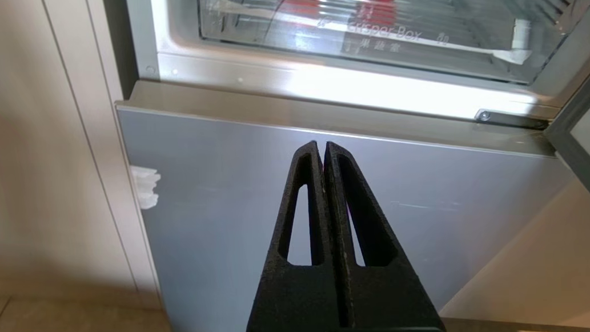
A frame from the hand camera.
Q: distance between point (164, 328) and point (433, 284)? Measure in inches. Leave out the unit.
28.4

i need the depth for point (428, 280)
Measure in inches. Leave out the unit.
29.3

Which is closer to the camera if you compare point (228, 123) and point (433, 284)?
point (228, 123)

I'd like the distance from the camera to point (484, 52). Measure in inches. Leave out the unit.
20.0

